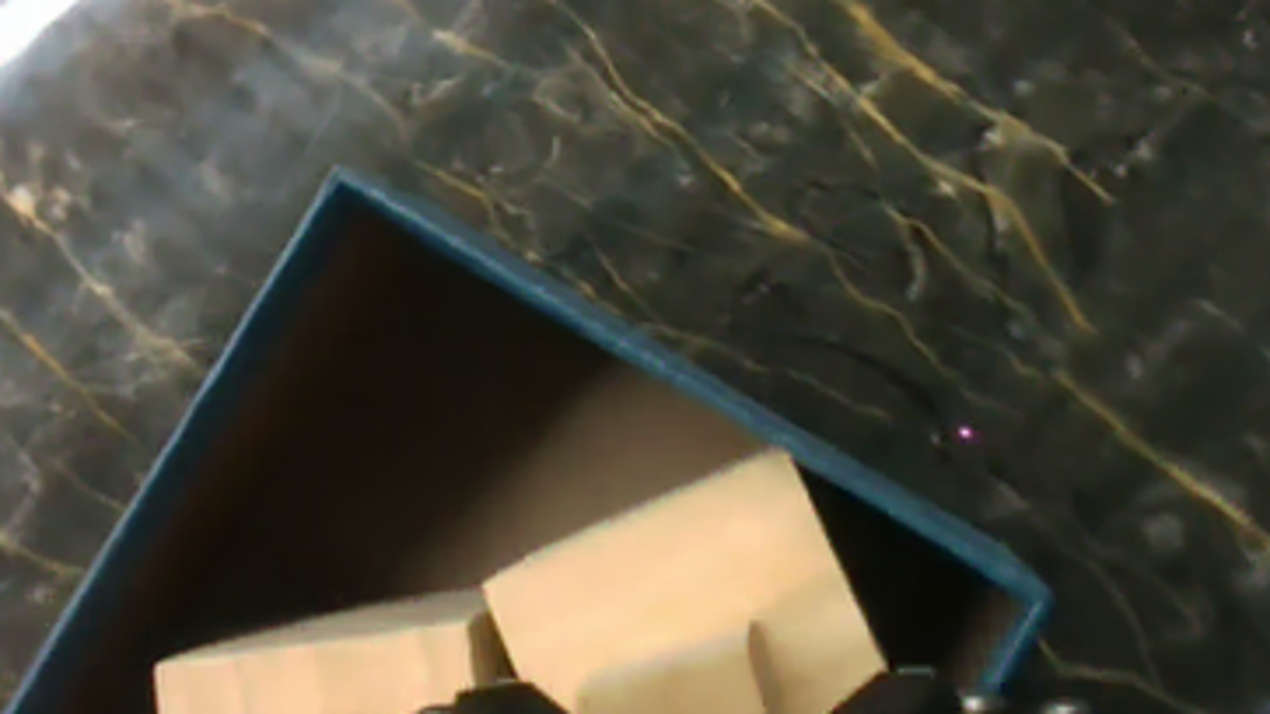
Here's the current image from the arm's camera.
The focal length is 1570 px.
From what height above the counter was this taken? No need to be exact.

Approx. 34 centimeters

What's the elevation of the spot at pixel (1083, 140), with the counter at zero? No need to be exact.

Approx. 0 centimeters

